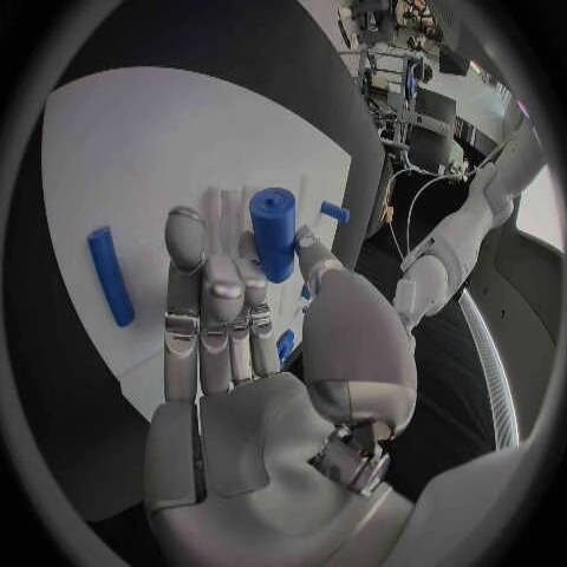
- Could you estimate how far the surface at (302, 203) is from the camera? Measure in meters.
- 0.192 m
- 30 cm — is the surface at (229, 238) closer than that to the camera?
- Yes
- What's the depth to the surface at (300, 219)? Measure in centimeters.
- 20.0 cm
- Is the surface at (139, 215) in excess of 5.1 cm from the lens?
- Yes
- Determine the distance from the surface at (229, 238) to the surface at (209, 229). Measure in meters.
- 0.020 m
